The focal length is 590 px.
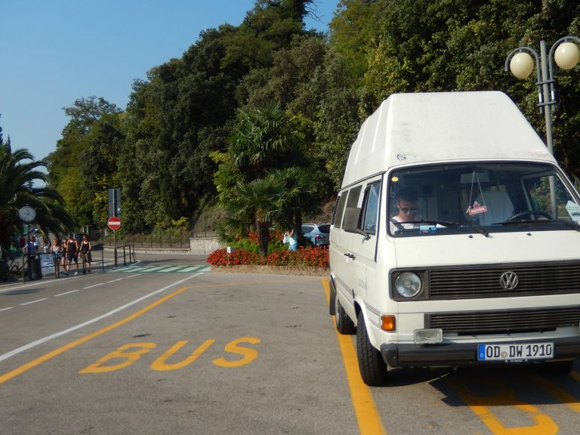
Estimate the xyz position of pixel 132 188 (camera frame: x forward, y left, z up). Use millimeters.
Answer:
(67707, 17887, 3312)

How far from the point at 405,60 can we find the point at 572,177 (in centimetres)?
1072

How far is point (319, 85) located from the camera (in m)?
41.1

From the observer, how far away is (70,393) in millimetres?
5995

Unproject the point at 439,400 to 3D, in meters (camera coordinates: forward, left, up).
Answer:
(5.26, -1.35, -1.65)

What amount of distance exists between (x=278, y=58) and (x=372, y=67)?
16.8 metres

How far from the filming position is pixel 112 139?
248ft

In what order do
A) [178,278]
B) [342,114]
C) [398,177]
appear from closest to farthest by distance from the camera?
[398,177], [178,278], [342,114]

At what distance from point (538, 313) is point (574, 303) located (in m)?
0.32

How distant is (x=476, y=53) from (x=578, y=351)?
2207 centimetres

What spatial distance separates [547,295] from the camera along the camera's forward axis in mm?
4747

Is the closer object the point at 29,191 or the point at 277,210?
the point at 277,210

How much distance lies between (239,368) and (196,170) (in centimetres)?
4992

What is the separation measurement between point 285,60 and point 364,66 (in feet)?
21.4

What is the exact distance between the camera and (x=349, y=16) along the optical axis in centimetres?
4962

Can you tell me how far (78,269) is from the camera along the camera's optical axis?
2996 cm

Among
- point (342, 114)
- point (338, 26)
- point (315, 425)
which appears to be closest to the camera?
point (315, 425)

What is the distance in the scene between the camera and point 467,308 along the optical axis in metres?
4.76

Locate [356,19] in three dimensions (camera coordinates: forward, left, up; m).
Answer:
(49.53, -5.59, 16.76)

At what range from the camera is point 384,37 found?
31913 millimetres

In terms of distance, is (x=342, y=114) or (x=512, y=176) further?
(x=342, y=114)

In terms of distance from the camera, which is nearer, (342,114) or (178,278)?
(178,278)

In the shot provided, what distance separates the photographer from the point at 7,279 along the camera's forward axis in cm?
2661
